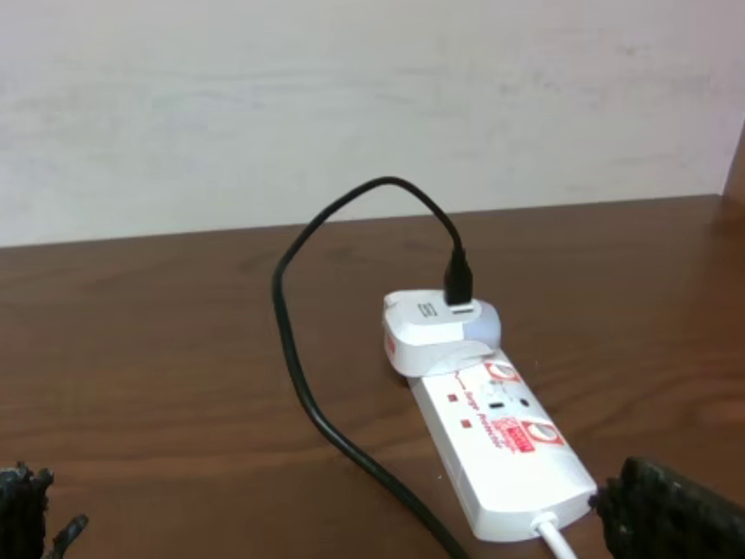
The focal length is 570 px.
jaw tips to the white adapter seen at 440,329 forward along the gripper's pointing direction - 23.8 centimeters
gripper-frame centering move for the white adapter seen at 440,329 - right 7.5 centimeters, then down 8.2 centimeters
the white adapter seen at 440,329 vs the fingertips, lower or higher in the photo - higher
